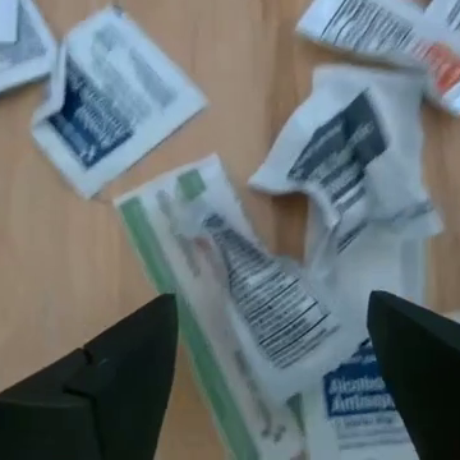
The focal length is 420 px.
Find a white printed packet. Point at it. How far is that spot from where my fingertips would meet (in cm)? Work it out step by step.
Where the fingertips would meet: pixel (270, 305), depth ≈ 11.0 cm
White printed packet: pixel (124, 96), depth ≈ 13.2 cm
Ahead = object depth - fingertip depth = 13.2 - 11.0 = 2.2 cm
Right of the fingertips ≈ -4.5 cm
Down from the fingertips ≈ -6.3 cm
Distance = √(ahead² + right² + down²) = √(2.2² + (-4.5)² + (-6.3)²) = 8.0 cm
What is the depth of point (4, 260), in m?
0.124
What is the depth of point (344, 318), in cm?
11.5
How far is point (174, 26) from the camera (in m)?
0.137
